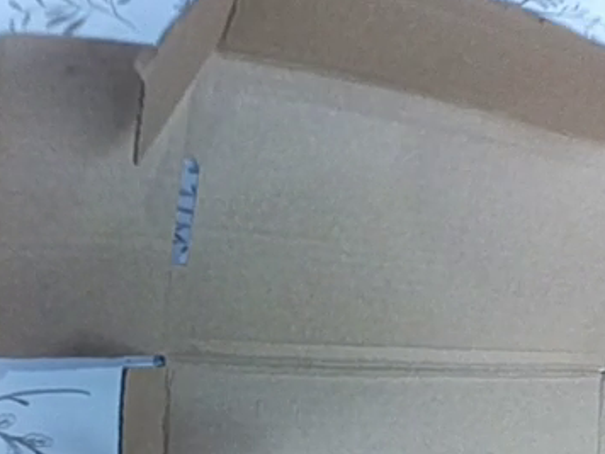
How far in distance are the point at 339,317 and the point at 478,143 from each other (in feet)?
0.224

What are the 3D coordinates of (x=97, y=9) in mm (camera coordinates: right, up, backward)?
(-79, 86, -206)

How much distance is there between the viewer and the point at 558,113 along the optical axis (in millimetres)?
161

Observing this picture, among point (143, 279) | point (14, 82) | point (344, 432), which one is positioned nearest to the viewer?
point (14, 82)

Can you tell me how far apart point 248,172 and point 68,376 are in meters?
0.088

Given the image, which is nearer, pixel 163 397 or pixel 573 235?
pixel 163 397

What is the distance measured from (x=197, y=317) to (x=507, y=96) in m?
0.110

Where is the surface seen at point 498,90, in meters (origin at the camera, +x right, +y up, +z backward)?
(0.054, 0.039, -0.153)

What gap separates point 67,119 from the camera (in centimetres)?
13.6

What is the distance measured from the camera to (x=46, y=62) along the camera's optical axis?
0.130 meters

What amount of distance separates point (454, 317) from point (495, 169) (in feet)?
0.168

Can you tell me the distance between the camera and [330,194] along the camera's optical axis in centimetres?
16.4

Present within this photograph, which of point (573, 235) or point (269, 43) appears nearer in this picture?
point (269, 43)

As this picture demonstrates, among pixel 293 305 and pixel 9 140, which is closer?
pixel 9 140

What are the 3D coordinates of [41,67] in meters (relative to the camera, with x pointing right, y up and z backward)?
(-0.064, 0.041, -0.130)

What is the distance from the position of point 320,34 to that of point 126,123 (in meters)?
0.053

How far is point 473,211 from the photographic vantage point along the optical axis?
0.177 meters

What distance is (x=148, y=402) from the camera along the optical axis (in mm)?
165

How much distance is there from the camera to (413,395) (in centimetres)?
19.0

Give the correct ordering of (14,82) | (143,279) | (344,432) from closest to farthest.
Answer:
(14,82)
(143,279)
(344,432)

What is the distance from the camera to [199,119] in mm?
148

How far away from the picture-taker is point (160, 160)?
14.8 cm

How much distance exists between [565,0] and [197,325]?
0.250m
